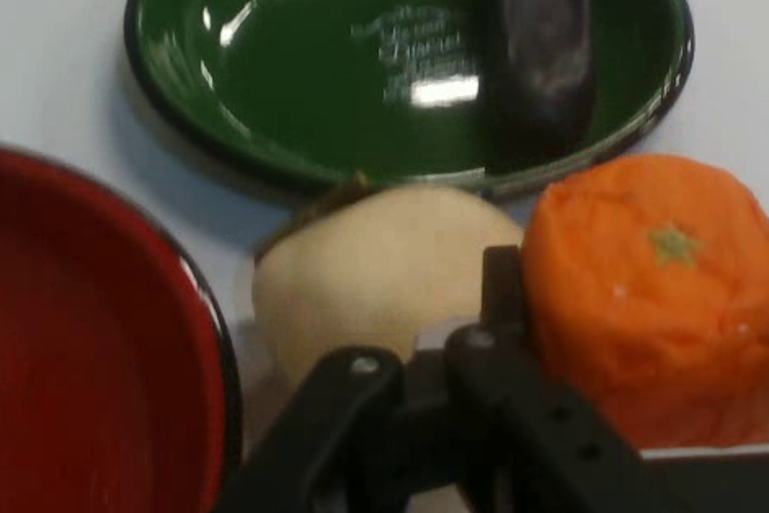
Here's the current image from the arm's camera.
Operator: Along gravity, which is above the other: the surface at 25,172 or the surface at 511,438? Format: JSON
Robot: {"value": "surface at 511,438"}
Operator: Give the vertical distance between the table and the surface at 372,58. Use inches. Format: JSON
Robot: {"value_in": 0.0}
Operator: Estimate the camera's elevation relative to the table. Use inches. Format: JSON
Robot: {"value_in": 10.6}
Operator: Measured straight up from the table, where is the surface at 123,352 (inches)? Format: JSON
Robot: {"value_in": 1.0}
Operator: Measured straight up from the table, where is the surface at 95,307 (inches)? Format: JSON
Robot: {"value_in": 1.0}
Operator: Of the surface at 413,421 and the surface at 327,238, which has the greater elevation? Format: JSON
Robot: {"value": "surface at 413,421"}
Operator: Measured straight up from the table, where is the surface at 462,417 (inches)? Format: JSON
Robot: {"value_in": 6.0}
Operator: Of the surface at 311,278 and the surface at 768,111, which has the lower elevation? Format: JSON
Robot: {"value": "surface at 768,111"}
